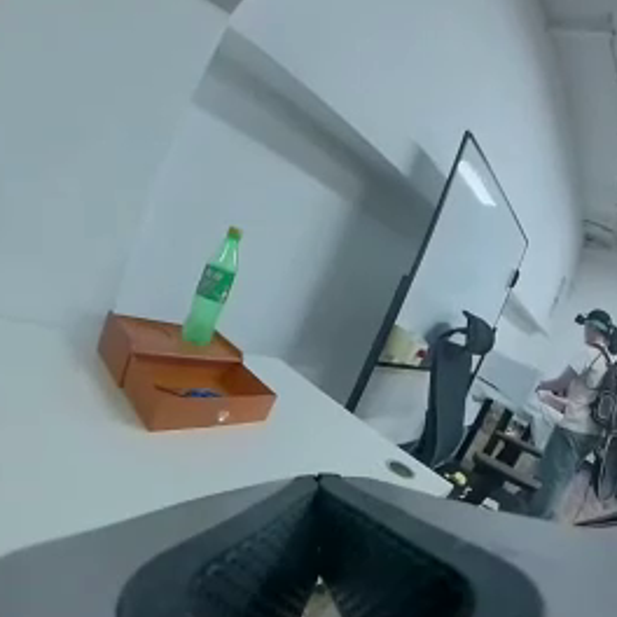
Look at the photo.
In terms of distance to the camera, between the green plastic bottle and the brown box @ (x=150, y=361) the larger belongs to the green plastic bottle.
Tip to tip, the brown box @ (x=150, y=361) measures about 11.4 inches.
